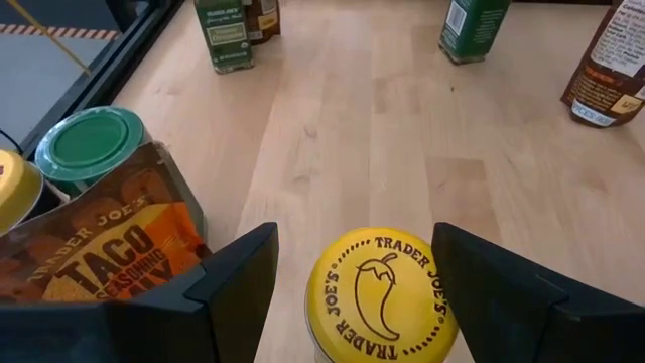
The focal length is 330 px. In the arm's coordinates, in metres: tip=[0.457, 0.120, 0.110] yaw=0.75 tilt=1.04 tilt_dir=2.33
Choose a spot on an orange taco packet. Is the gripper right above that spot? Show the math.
Orange taco packet: pixel (101, 251)
Spot straight below the gripper: (355, 244)
Error right in the picture ≈ -0.104 m
Error up in the picture ≈ 0.010 m, ignoring height (the point only appears below the landing spot because of the viewpoint)
Picture right, in the arm's axes = (cos(yaw), sin(yaw)) = (cos(0.75), sin(0.75)) = (0.732, 0.682)
Picture up, in the arm's axes = (-sin(yaw), cos(yaw)) = (-0.682, 0.732)
Move = error right × picture right + error up × picture up = -0.104 × (0.732, 0.682) + 0.010 × (-0.682, 0.732) = (-0.083, -0.064) m
New position = tip + move = (0.457, 0.120) + (-0.083, -0.064) = (0.374, 0.056) m
Distance to move = √((-0.083)² + (-0.064)²) = 0.105 m
Lined up (within 0.02 m)? 0.105 ≥ 0.02, so no
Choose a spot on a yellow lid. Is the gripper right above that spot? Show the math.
Yellow lid: pixel (381, 296)
Spot straight below the gripper: (355, 244)
Error right in the picture ≈ 0.006 m
Error up in the picture ≈ -0.018 m
Picture right, in the arm's axes = (cos(yaw), sin(yaw)) = (cos(0.75), sin(0.75)) = (0.732, 0.682)
Picture up, in the arm's axes = (-sin(yaw), cos(yaw)) = (-0.682, 0.732)
Move = error right × picture right + error up × picture up = 0.006 × (0.732, 0.682) + (-0.018) × (-0.682, 0.732) = (0.017, -0.009) m
New position = tip + move = (0.457, 0.120) + (0.017, -0.009) = (0.474, 0.111) m
Distance to move = √(0.017² + (-0.009)²) = 0.019 m
Lined up (within 0.02 m)? 0.019 < 0.02, so yes
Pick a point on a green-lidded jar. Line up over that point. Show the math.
Green-lidded jar: pixel (91, 146)
Spot straight below the gripper: (355, 244)
Error right in the picture ≈ -0.112 m
Error up in the picture ≈ 0.047 m
Picture right, in the arm's axes = (cos(yaw), sin(yaw)) = (cos(0.75), sin(0.75)) = (0.732, 0.682)
Picture up, in the arm's axes = (-sin(yaw), cos(yaw)) = (-0.682, 0.732)
Move = error right × picture right + error up × picture up = -0.112 × (0.732, 0.682) + 0.047 × (-0.682, 0.732) = (-0.114, -0.042) m
New position = tip + move = (0.457, 0.120) + (-0.114, -0.042) = (0.343, 0.078) m
Distance to move = √((-0.114)² + (-0.042)²) = 0.121 m
Lined up before moving (within 0.02 m)? 0.121 ≥ 0.02, so no
